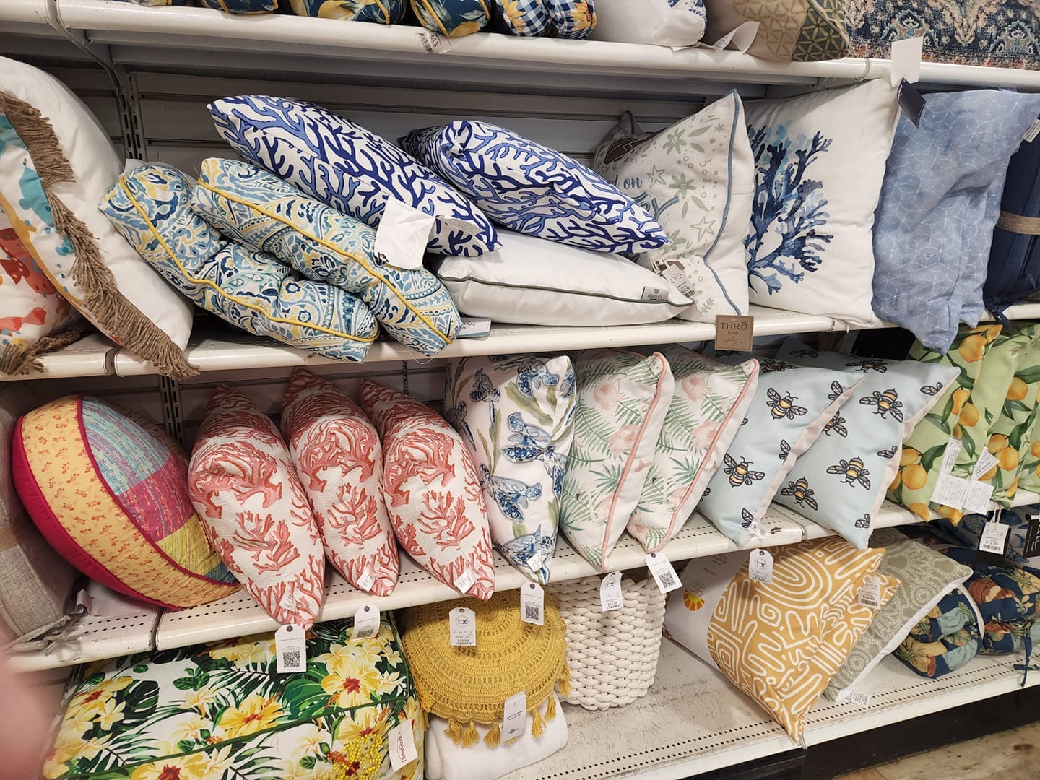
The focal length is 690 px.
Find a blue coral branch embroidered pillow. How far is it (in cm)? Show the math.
Pixel: (817, 198)
Edge pixels: (805, 312), (832, 89)
Size in pixels = √((832 − 805)² + (312 − 89)²) = 225 px
Actual size ≈ 42.5 cm
Depth = focal length × actual size ÷ size in pixels = 690 × 42.5 ÷ 225 = 130.3 cm
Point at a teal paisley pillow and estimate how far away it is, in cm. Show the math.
Pixel: (233, 271)
Edge pixels: (108, 191), (366, 354)
Size in pixels = √((366 − 108)² + (354 − 191)²) = 305 px
Actual size ≈ 44.8 cm
Depth = focal length × actual size ÷ size in pixels = 690 × 44.8 ÷ 305 = 101.4 cm
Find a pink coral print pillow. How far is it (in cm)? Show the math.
Pixel: (257, 510)
Edge pixels: (213, 393), (305, 628)
Size in pixels = √((305 − 213)² + (628 − 393)²) = 252 px
Actual size ≈ 42.0 cm
Depth = focal length × actual size ÷ size in pixels = 690 × 42.0 ÷ 252 = 115.0 cm
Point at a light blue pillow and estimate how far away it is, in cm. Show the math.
Pixel: (349, 167)
Edge pixels: (211, 103), (498, 245)
Size in pixels = √((498 − 211)² + (245 − 103)²) = 320 px
Actual size ≈ 48.3 cm
Depth = focal length × actual size ÷ size in pixels = 690 × 48.3 ÷ 320 = 104.1 cm
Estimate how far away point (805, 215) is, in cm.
133.4
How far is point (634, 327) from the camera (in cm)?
127.1
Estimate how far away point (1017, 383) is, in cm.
154.3
